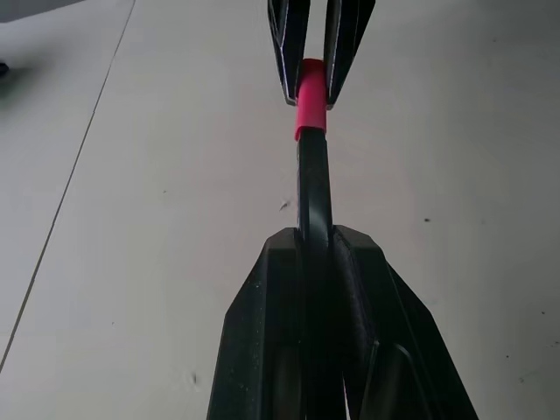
camera range to the marker near (314, 187) ... 9.5 centimeters.
the surface at (309, 192) camera depth ... 9.4 centimeters.
est. distance the marker near (314, 187) to the surface at (309, 192) ... 0.2 centimeters.
camera proximity the surface at (336, 381) vs the surface at (124, 268) ... The surface at (336, 381).
farther item, the surface at (194, 271) vs the surface at (314, 104) ... The surface at (194, 271).
distance the surface at (314, 104) to the surface at (296, 236) ... 4.6 centimeters.
lens-to-surface at (296, 236) distance ... 8.7 centimeters.
the surface at (49, 272) range from camera ... 20.6 centimeters.
